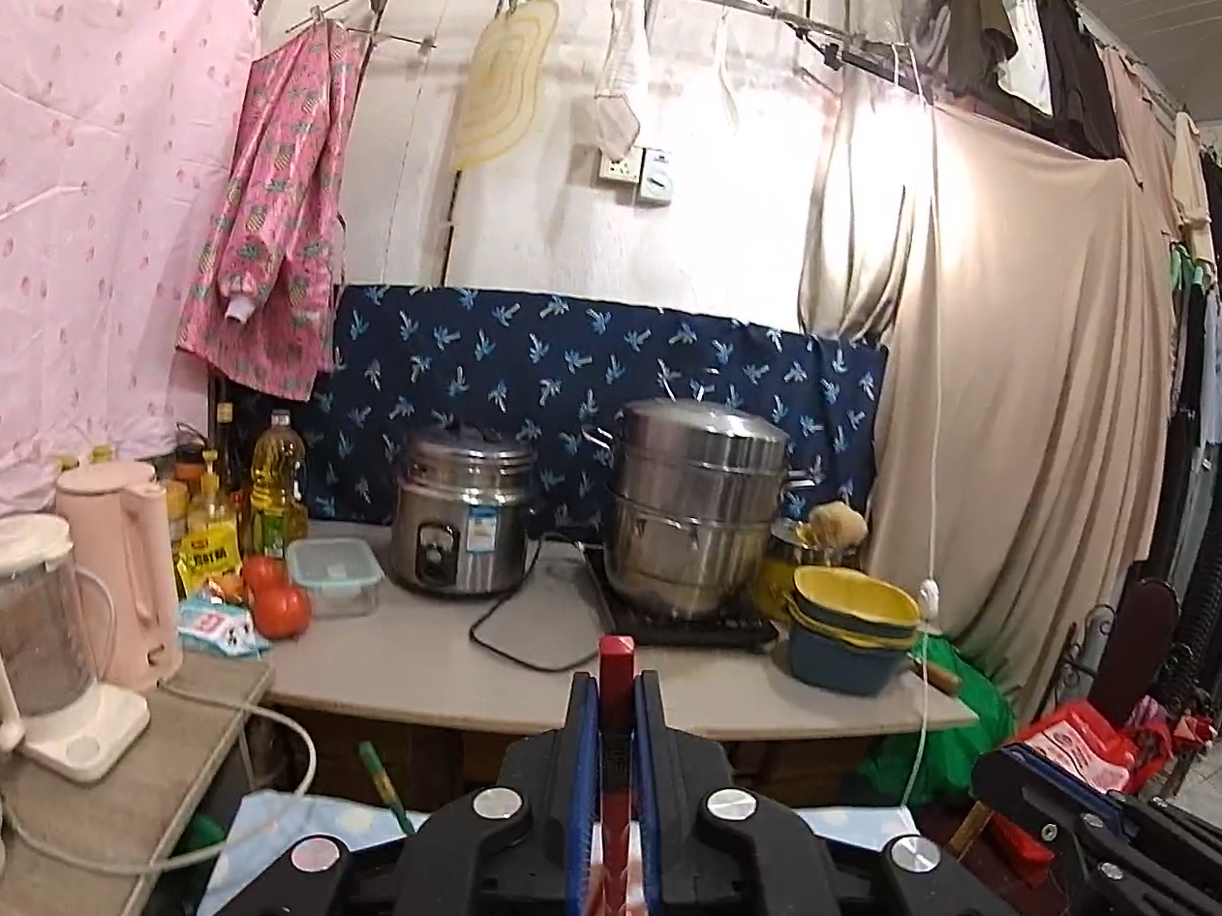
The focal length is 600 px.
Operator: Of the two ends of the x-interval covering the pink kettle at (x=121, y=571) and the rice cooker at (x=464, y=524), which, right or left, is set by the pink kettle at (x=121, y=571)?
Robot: left
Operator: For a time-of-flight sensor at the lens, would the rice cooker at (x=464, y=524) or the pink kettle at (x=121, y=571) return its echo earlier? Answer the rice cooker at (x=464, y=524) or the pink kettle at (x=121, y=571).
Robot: the pink kettle
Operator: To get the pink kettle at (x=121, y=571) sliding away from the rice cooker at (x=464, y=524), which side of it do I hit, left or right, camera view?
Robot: right
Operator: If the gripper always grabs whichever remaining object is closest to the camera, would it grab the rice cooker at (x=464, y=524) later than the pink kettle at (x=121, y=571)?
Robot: yes
